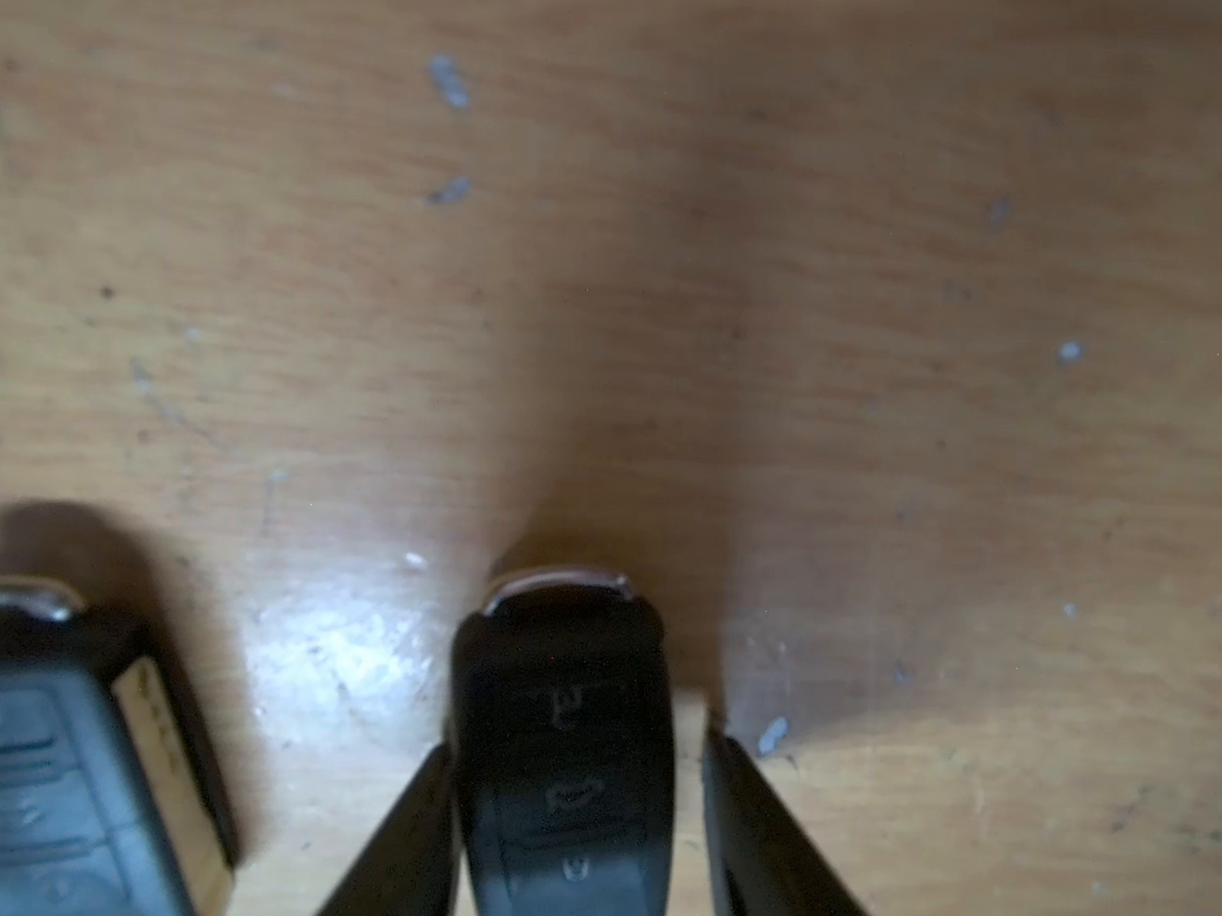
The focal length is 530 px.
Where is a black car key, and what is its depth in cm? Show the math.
Position in the image: (559, 664)
Edges: (457, 761), (672, 753)
Apparent size = √((672 − 457)² + (761 − 753)²) = 215 px
Actual size ≈ 3.1 cm
Distance = focal length × actual size ÷ apparent size = 530 × 3.1 ÷ 215 = 7.6 cm
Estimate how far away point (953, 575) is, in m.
0.087
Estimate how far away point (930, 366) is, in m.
0.076
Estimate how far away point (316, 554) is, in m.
0.081
